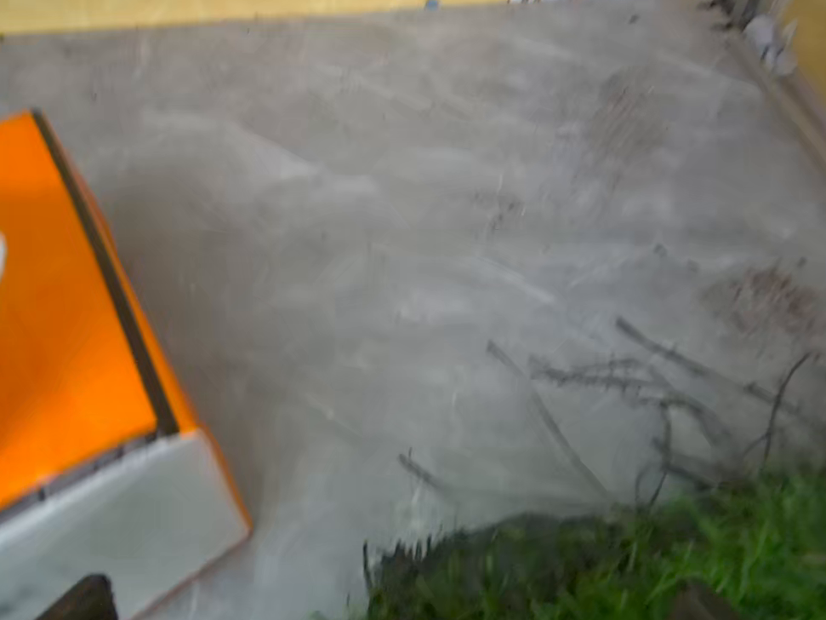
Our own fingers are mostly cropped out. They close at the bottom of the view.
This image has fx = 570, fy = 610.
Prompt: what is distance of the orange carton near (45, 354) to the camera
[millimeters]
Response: 148 millimetres

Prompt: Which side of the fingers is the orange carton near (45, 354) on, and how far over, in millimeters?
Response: 88 millimetres to the left

